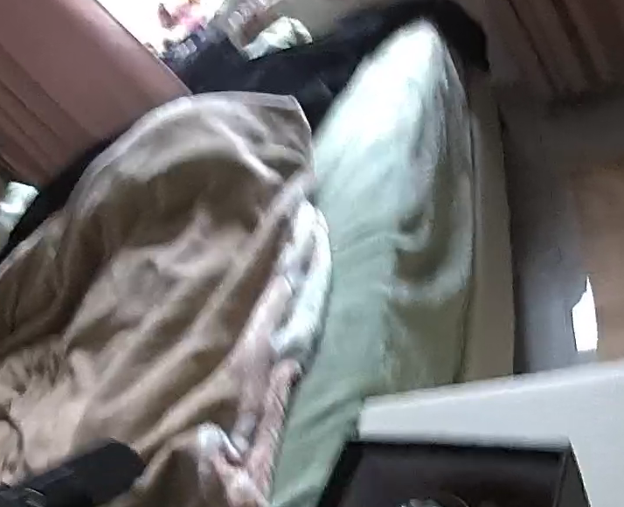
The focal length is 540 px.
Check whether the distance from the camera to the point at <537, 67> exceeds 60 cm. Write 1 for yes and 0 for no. 1
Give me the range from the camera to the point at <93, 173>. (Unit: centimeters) about 67.1 cm
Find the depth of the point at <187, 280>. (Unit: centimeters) about 48.3 cm
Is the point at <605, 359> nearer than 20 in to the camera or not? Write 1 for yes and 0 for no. 0
